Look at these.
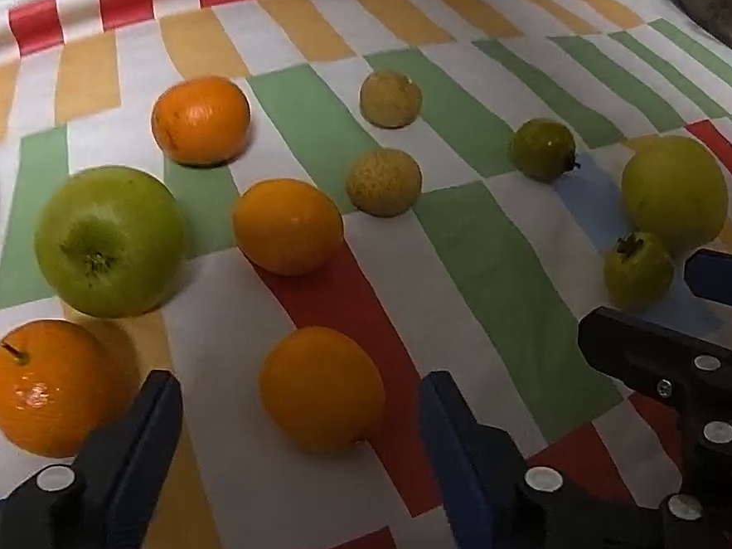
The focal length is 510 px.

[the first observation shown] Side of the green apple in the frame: left.
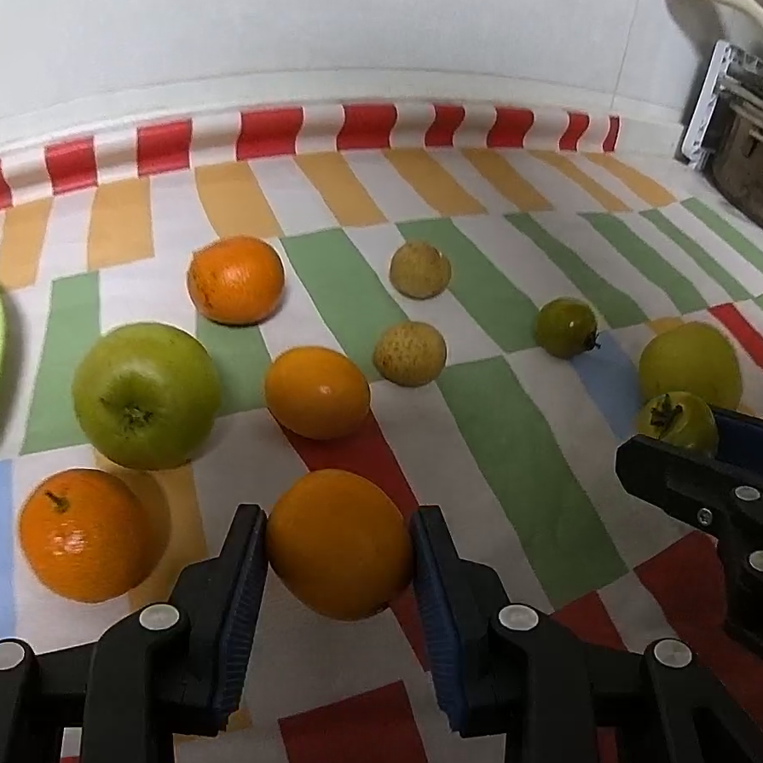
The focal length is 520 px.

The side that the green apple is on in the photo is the left.
